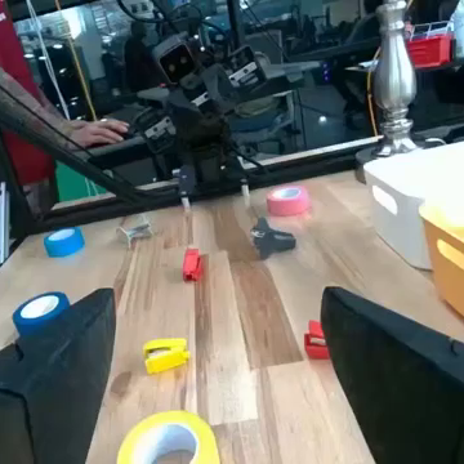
Would the blue tape roll at (39, 311) have a bigger row number than the yellow tape roll at (173, 431) in an image array where row 0 is the top? Return JSON.
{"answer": "no"}
If the photo were mistakenly rotated 180 degrees and then flipped top-to-bottom, which side of centre would the blue tape roll at (39, 311) be on, left or right? Return JSON.
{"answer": "right"}
An arrow drawn on the photo from the blue tape roll at (39, 311) to the yellow tape roll at (173, 431) points which way horizontally, left or right? Return JSON.
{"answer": "right"}
Someone ordered these by distance from the lens, farthest first: the blue tape roll at (39, 311), then the yellow tape roll at (173, 431). Is that correct or wrong? Return JSON.
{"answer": "correct"}
Compared with the yellow tape roll at (173, 431), does the blue tape roll at (39, 311) have more room between it and the photo's bottom edge? Return JSON.
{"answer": "yes"}
